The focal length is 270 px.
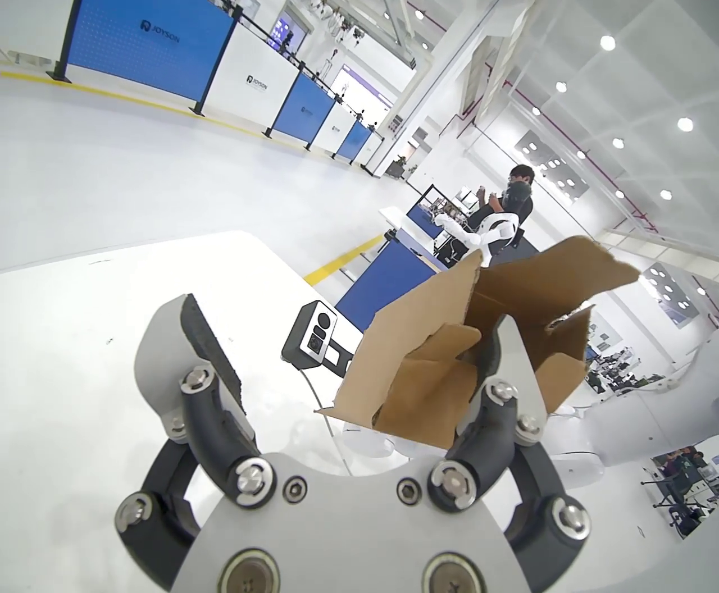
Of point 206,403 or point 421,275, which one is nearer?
point 206,403

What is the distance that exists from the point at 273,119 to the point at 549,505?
4.98m

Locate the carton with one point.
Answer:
(417, 324)

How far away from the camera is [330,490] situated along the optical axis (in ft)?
0.20

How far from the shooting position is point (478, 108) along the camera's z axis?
6.11 m

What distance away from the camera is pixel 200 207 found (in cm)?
188.6

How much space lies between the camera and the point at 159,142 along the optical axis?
2133mm

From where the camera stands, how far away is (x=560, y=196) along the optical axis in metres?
6.02

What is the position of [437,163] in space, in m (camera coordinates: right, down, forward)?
(2.216, -3.561, 6.666)

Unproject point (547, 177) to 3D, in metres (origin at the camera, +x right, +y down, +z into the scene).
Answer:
(4.621, -2.967, 6.042)

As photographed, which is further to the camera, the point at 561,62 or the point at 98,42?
the point at 561,62

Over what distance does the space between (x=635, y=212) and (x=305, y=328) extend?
8.30m

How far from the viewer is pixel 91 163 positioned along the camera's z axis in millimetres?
1496

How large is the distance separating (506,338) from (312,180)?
4445 millimetres

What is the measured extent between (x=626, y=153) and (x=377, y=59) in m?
5.28

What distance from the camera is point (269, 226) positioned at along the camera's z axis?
7.616 feet

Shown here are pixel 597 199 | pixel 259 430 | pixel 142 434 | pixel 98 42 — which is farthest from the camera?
pixel 597 199

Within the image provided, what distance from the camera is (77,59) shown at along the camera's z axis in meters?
1.84
